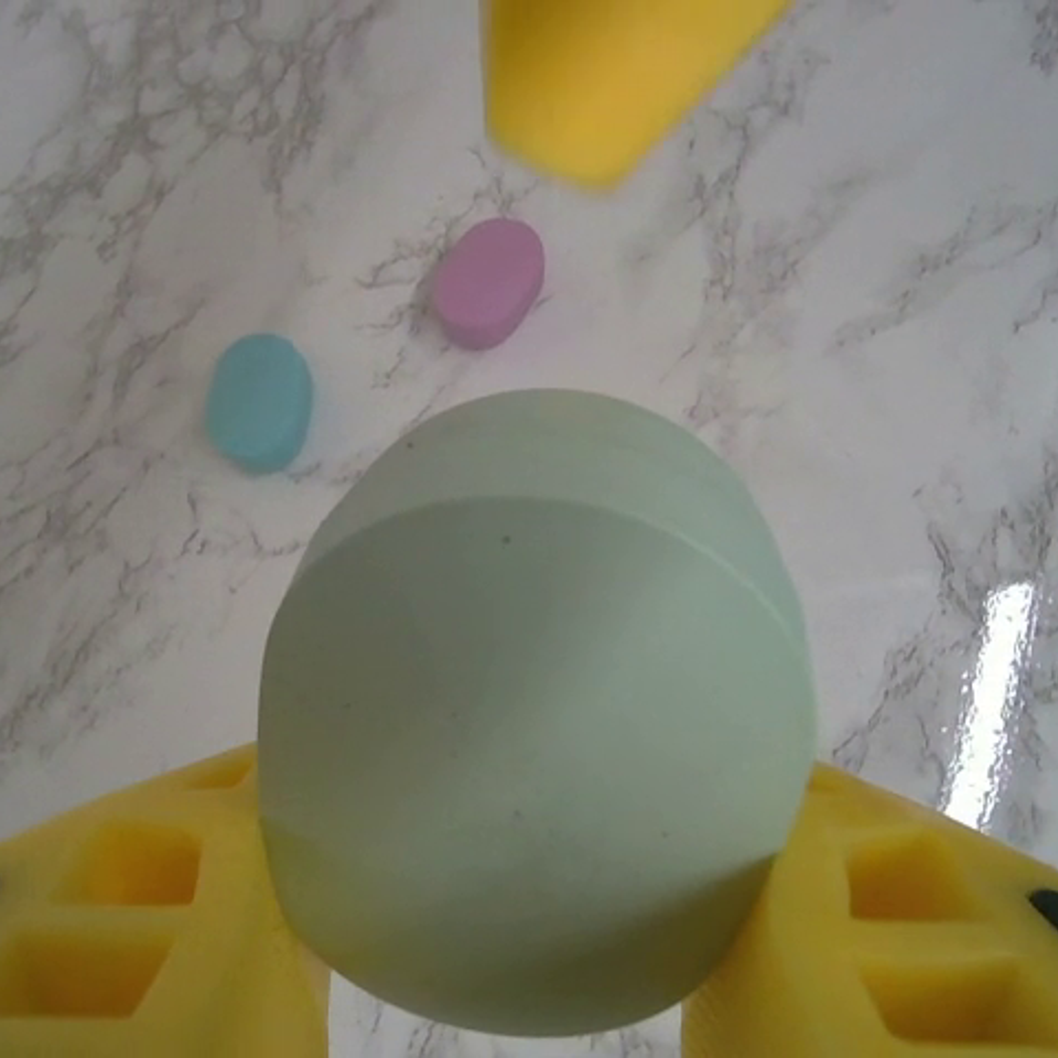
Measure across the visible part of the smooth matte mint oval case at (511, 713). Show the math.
Physical span ~ 3.9 cm
Edges: (261, 713), (814, 713)
Span in the image = 814 - 261 = 553 px
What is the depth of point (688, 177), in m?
0.42
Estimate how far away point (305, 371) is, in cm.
37.2
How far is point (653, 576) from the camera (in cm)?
5.4
